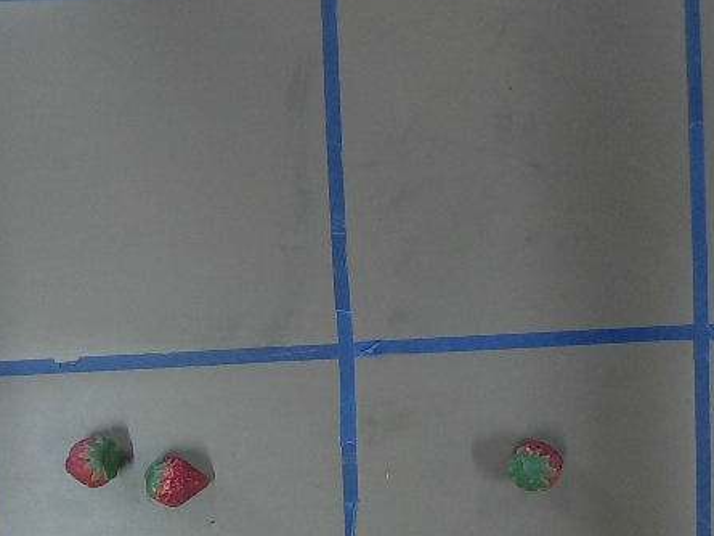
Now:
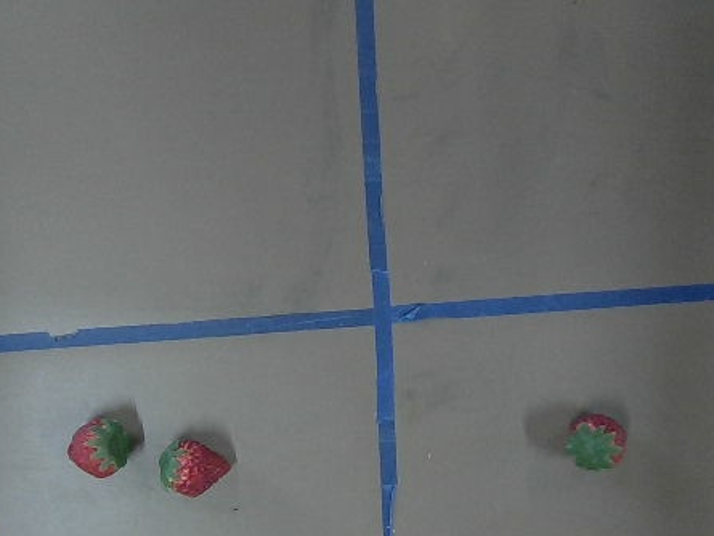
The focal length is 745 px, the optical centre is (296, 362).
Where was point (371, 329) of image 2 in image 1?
[336, 362]
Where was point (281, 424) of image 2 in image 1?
[255, 445]
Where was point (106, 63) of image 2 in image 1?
[113, 132]
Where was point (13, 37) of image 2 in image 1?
[36, 110]
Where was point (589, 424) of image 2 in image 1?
[527, 448]
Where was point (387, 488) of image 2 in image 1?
[349, 505]
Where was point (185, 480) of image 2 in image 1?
[167, 490]
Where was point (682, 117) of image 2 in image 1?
[604, 185]
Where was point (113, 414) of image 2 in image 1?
[106, 432]
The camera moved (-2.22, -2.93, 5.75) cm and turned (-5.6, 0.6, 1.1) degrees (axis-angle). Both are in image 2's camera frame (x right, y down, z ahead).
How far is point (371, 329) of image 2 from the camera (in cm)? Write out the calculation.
In image 1: (336, 362)
Lens distortion: small
Without the rotation = (336, 362) rotated by (5.6, -0.6, -1.1) degrees = (328, 288)
Disparity in x = 328 − 371 = -43 px
Pixels from centre = 328 − 296 = 32 px
Depth = (focal length × move right − pixels from centre × move ahead) ÷ disparity = (745 × (-2.22) − 32 × 5.75) ÷ (-43) = (-1653.9 − 184) ÷ (-43) = -1837.9 ÷ (-43) = 42.7 cm
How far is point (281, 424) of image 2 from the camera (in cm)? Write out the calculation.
In image 1: (255, 445)
Lens distortion: small
Without the rotation = (255, 445) rotated by (5.6, -0.6, -1.1) degrees = (248, 373)
Disparity in y = 373 − 424 = -51 px
Pixels from centre = 373 − 362 = 11 px
Depth = (focal length × move down − pixels from centre × move ahead) ÷ disparity = (745 × (-2.93) − 11 × 5.75) ÷ (-51) = (-2182.85 − 63.25) ÷ (-51) = -2246.1 ÷ (-51) = 44.0 cm
